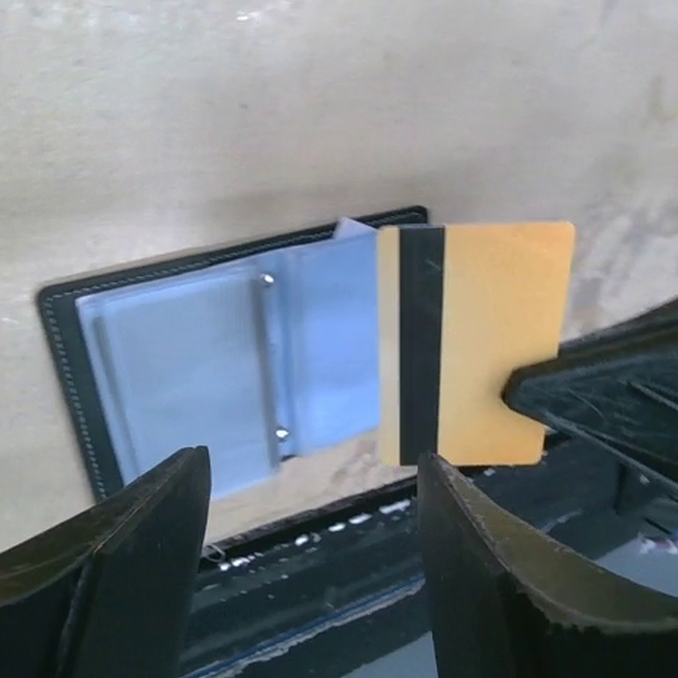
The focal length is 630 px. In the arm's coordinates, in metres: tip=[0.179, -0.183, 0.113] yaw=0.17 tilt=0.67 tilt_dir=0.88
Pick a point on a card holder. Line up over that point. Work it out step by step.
Card holder: pixel (216, 344)
Going straight down, the gripper lands at: (175, 326)
Offset right in the image: about 0.015 m
Offset up in the image: about -0.011 m
Image right, in the arm's axes = (cos(yaw), sin(yaw)) = (cos(0.17), sin(0.17)) = (0.986, 0.169)
Image up, in the arm's axes = (-sin(yaw), cos(yaw)) = (-0.169, 0.986)
Move = offset right * image right + offset up * image up = 0.015 * (0.986, 0.169) + (-0.011) * (-0.169, 0.986) = (0.017, -0.008) m
Target = tip + move = (0.179, -0.183) + (0.017, -0.008) = (0.196, -0.191) m
Length of the move = sqrt(0.017^2 + (-0.008)^2) = 0.019 m
Lined up before the move (within 0.02 m)? 0.019 < 0.02, so yes
